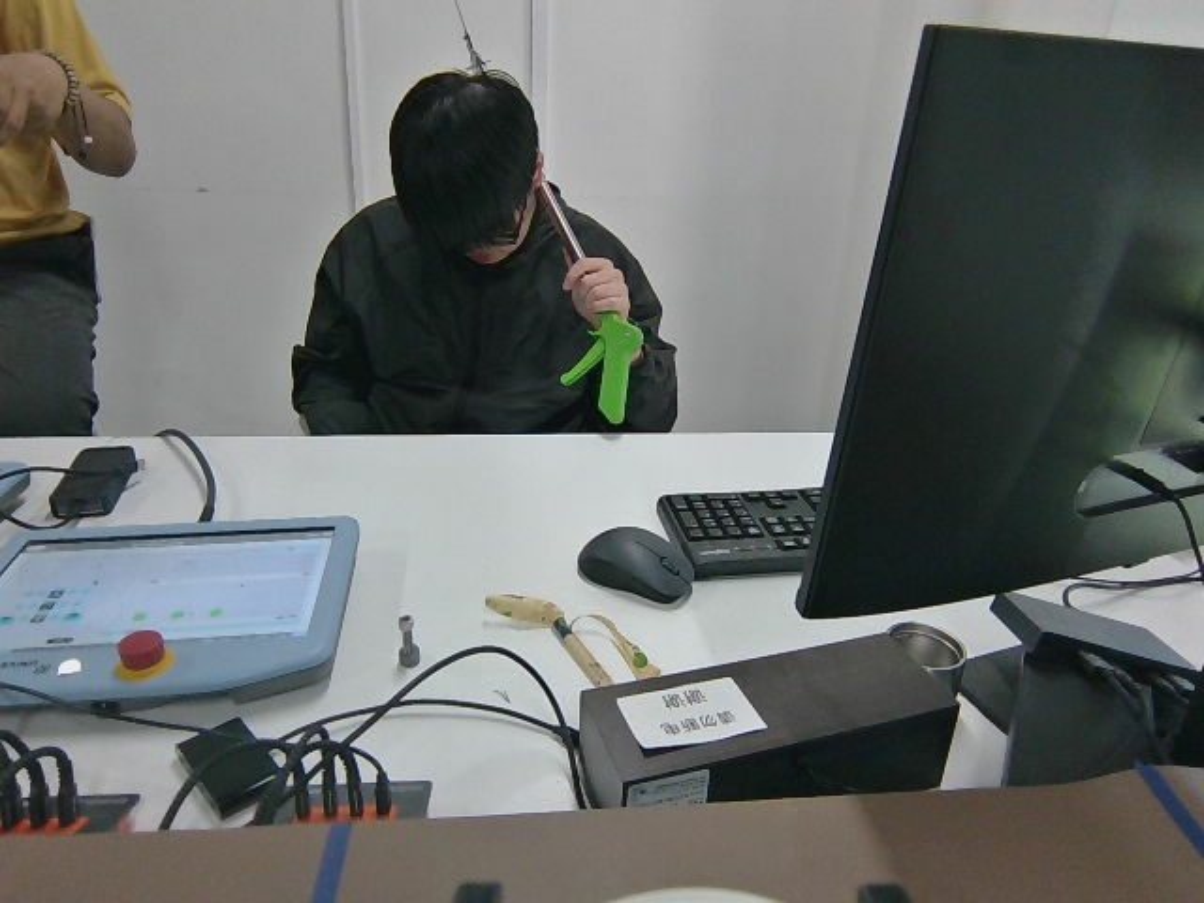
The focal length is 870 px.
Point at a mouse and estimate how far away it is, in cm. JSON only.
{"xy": [629, 559], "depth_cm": 76.5}
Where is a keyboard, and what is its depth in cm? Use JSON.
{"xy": [734, 535], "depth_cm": 82.9}
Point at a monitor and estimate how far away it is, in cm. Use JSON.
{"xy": [1029, 343], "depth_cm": 45.4}
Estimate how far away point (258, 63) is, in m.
1.956
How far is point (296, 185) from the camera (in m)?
2.072
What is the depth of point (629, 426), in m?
1.280
